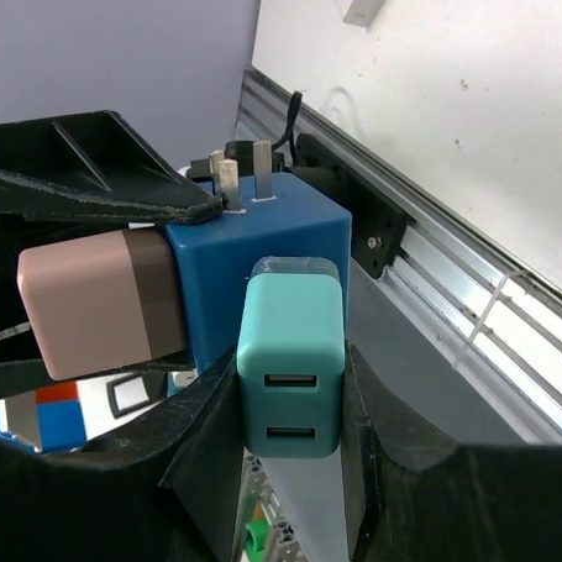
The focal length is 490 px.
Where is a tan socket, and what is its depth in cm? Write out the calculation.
Position in the image: (99, 293)
Opposite edges: (29, 318), (177, 286)
Size in pixels = √((177 − 29)² + (318 − 286)²) = 151 px
Real size ≈ 4.5 cm
Depth = focal length × real size ÷ size in pixels = 490 × 4.5 ÷ 151 = 14.6 cm
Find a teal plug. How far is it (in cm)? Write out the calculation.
Position in the image: (292, 340)
Opposite edges: (237, 357), (343, 357)
Size in pixels = 343 − 237 = 106 px
Real size ≈ 2.5 cm
Depth = focal length × real size ÷ size in pixels = 490 × 2.5 ÷ 106 = 11.6 cm
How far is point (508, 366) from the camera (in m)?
0.34
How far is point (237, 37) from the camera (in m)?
0.64
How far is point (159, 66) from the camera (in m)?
0.62
